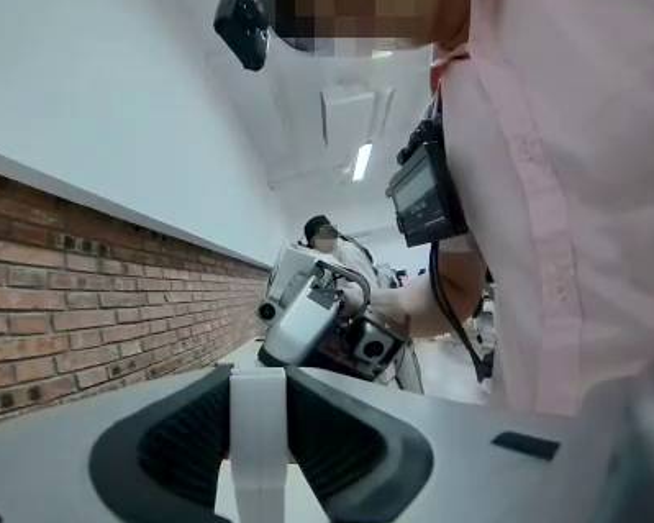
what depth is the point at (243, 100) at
84.1 inches.

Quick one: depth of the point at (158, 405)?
2.4 inches.

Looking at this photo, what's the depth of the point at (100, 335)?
21.0 inches.

